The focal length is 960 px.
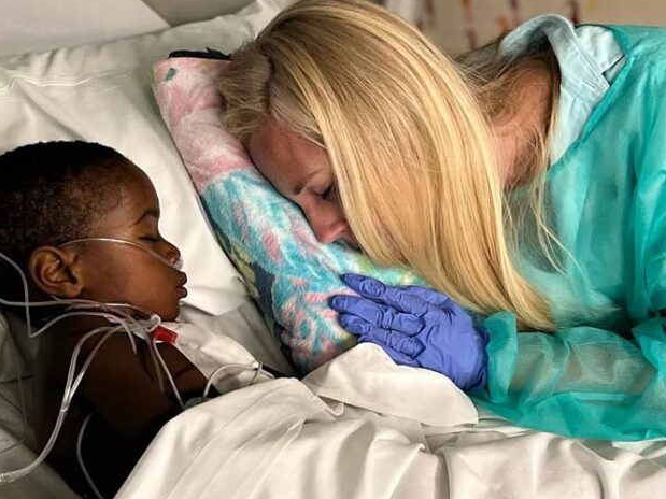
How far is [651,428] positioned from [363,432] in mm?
423

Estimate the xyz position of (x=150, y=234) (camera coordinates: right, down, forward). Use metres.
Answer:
(-0.24, -0.02, 1.25)

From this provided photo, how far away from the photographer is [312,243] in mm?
1302

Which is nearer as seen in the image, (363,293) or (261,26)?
(363,293)

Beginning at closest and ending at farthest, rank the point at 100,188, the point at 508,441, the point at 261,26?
the point at 508,441, the point at 100,188, the point at 261,26

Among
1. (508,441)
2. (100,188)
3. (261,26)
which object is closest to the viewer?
(508,441)

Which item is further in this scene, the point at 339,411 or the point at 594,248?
the point at 594,248

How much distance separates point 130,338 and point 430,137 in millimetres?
442

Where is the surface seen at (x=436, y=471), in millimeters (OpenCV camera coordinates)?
(103, 220, 954)

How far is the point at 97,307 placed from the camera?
1187mm

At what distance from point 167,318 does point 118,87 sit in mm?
419

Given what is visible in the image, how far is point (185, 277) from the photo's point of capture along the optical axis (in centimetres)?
129

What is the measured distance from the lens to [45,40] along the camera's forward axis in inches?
65.8

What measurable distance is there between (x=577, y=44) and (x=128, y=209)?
0.64 m

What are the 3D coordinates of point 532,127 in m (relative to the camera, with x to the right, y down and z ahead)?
(0.28, -0.17, 1.32)

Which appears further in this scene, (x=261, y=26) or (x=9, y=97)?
(x=261, y=26)

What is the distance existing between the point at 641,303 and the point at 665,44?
35 cm

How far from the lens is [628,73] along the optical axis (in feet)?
4.16

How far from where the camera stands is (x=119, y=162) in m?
1.26

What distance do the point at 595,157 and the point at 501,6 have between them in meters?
1.66

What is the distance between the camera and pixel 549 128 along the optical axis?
1.29m

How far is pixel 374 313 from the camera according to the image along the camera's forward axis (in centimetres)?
126

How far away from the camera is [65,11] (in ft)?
5.69
